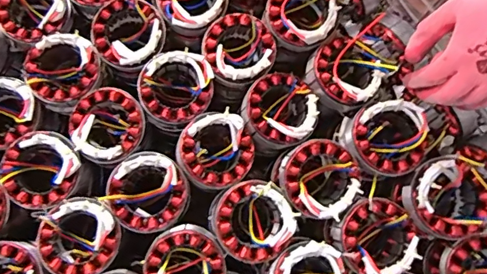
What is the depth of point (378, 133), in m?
0.495
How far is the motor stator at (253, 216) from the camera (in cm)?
50.5
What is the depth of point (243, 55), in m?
0.527
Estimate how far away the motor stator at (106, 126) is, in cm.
54.4
